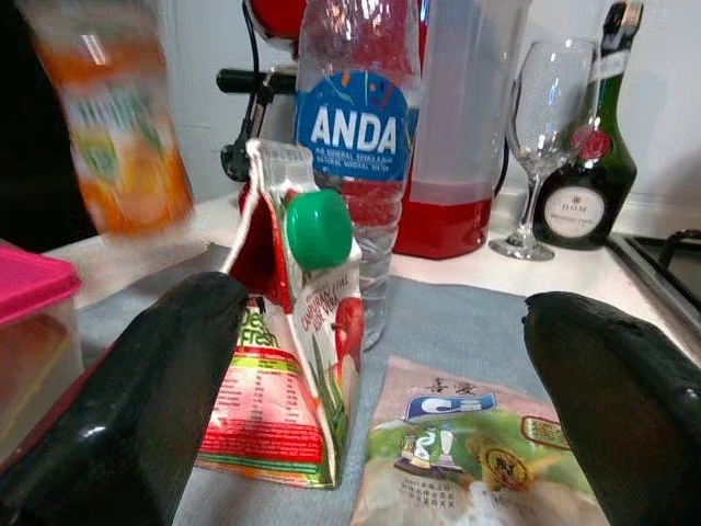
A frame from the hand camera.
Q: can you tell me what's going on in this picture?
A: a gripper with two dark fingers is over a counter holding a carton, some bottles, a food packet, a wine glass and a few other kitchen things.
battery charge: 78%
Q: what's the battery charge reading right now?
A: 78%
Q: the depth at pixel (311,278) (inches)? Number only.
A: 6.4
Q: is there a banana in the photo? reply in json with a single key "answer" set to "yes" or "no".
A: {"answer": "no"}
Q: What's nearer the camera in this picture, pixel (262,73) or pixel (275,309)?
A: pixel (275,309)
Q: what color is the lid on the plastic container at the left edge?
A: the lid is bright pink.
